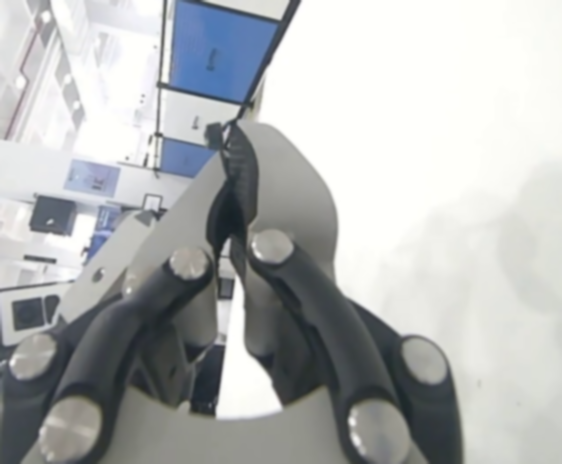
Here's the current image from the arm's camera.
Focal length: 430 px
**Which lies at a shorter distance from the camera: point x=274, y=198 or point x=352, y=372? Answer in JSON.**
{"value": "point x=352, y=372"}

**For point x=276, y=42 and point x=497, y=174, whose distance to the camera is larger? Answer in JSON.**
{"value": "point x=276, y=42"}

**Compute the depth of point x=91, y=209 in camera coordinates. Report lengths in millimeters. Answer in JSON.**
{"value_mm": 5504}

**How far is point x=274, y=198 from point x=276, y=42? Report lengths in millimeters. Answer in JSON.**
{"value_mm": 3451}

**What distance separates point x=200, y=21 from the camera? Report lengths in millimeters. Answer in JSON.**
{"value_mm": 2983}

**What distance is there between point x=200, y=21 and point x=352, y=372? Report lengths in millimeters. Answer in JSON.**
{"value_mm": 3452}

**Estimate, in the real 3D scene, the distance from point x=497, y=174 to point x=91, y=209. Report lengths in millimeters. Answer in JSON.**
{"value_mm": 6025}

